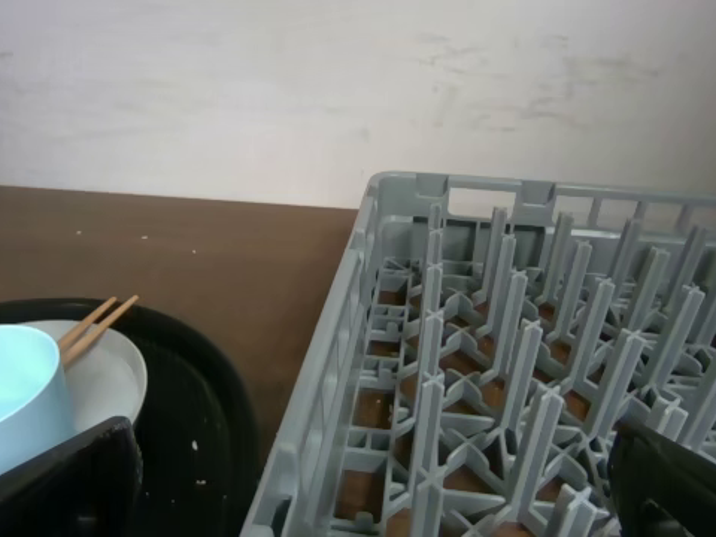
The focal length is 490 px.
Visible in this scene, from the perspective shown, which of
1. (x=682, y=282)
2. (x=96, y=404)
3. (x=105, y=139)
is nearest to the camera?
(x=96, y=404)

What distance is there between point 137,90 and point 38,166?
0.657 feet

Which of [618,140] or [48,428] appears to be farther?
[618,140]

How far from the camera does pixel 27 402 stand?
0.686ft

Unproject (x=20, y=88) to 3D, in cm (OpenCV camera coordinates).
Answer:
(-43.0, -22.9, 61.9)

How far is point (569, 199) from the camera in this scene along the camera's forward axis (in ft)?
1.557

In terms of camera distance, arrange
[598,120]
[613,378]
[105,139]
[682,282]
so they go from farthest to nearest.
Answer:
[105,139], [598,120], [682,282], [613,378]

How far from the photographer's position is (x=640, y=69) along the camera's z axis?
51.2cm

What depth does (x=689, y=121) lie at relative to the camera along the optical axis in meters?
0.530

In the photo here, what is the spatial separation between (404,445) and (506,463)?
0.059 meters

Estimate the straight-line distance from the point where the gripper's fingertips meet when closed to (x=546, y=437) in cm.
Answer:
16.0

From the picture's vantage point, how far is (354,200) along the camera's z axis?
631 mm

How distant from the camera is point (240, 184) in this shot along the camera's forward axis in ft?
2.102

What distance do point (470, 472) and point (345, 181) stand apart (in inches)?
16.63

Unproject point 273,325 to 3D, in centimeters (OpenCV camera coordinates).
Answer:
(-7.2, 4.9, 41.6)

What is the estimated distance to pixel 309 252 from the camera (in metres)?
0.531

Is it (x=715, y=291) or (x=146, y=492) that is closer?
(x=146, y=492)

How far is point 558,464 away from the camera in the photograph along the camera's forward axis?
26.7 cm

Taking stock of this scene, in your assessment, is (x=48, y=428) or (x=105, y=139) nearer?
(x=48, y=428)

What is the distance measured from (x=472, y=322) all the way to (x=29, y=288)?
41.1 cm

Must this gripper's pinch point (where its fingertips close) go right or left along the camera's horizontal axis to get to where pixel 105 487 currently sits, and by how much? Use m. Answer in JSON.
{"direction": "left", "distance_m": 0.046}

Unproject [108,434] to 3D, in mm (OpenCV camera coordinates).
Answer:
(-44, 30, 86)

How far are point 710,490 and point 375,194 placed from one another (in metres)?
0.355

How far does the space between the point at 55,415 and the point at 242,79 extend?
0.458 m

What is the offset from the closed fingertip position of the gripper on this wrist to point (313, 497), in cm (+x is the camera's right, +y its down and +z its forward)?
(-2.1, 6.6, 11.7)

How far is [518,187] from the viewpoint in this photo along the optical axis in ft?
1.433

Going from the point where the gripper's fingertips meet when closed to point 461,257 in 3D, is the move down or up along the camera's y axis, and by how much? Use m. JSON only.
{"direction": "up", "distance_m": 0.046}
